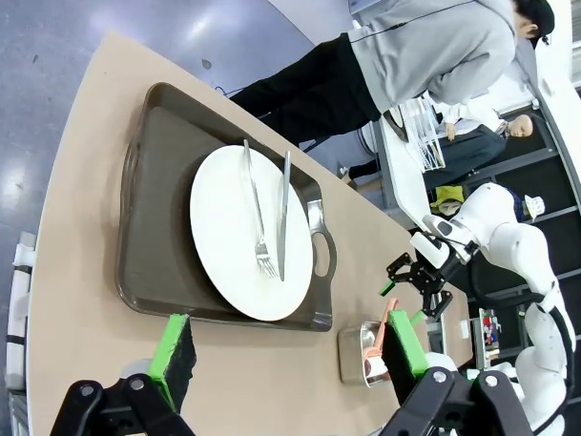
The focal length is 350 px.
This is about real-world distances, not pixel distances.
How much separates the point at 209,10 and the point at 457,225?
2.21m

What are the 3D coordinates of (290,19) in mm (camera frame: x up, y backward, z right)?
(1972, -3055, 8)

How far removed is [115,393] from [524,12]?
1.31 meters

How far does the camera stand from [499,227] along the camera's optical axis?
23.87 inches

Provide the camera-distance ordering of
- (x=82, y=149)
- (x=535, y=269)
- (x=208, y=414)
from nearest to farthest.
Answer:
(x=82, y=149) < (x=208, y=414) < (x=535, y=269)

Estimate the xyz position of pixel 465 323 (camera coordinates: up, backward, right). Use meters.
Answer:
(-0.841, -2.449, 1.406)

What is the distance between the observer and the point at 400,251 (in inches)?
42.46

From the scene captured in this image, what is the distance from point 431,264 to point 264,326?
362mm

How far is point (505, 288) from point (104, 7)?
5198 millimetres

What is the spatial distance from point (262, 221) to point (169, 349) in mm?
402

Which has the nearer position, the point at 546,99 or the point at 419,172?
the point at 419,172

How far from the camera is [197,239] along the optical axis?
39.2cm

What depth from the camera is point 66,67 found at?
1118mm

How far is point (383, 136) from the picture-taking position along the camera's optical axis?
4.552 feet

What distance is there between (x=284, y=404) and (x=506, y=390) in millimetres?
444

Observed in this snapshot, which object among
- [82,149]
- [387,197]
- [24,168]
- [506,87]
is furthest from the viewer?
[506,87]

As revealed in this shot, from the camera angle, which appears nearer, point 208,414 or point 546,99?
point 208,414

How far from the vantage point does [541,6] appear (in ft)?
2.48

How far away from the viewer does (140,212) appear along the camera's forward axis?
36.0cm

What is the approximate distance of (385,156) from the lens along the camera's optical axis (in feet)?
4.43

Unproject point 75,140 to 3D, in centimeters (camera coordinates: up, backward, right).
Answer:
(8.4, -31.4, -22.8)

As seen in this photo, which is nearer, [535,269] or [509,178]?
[535,269]

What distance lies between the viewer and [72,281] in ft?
0.90
